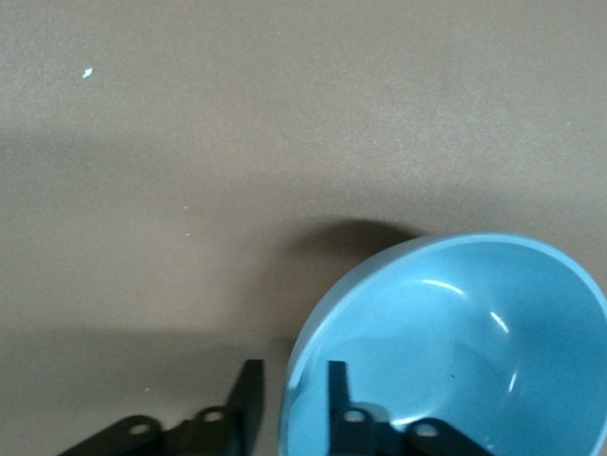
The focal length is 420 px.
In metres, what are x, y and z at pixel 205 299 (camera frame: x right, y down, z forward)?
(-0.040, 0.029, 0.171)

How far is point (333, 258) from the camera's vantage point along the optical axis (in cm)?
17.7

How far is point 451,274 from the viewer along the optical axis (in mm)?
170

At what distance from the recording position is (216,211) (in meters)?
0.165

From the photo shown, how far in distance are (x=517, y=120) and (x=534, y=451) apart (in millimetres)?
140

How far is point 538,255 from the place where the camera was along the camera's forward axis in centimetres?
14.3

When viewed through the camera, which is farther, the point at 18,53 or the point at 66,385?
the point at 66,385

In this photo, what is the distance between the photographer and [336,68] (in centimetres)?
16.3

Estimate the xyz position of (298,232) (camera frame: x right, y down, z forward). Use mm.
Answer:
(-2, 2, 173)

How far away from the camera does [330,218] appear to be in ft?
0.571

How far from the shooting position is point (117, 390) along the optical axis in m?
0.171

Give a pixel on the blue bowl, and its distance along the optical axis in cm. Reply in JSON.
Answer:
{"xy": [478, 359], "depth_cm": 17.9}

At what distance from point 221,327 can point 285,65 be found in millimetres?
108

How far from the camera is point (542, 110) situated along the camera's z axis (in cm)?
18.0

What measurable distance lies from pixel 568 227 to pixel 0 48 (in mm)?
241

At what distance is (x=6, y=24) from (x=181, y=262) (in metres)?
0.097
